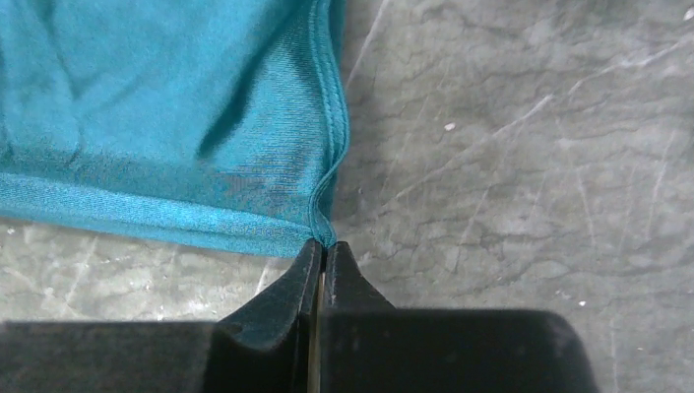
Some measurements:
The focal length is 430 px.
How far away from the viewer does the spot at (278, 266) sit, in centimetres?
18.8 cm
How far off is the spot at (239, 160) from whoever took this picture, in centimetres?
18.8 cm
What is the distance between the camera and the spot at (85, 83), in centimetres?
19.0 cm
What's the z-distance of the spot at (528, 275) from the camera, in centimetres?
18.5 cm
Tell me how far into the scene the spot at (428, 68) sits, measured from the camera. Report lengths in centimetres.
18.9 cm
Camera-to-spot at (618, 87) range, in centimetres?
18.7 cm
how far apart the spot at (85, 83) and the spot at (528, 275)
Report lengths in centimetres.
21.4 cm
